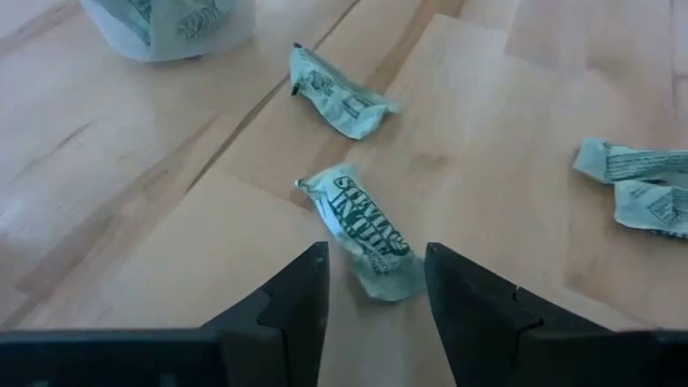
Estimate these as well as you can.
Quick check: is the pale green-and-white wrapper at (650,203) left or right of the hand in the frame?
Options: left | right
right
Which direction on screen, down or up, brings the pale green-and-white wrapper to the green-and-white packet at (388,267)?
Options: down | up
down
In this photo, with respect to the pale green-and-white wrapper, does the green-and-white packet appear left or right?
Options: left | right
left
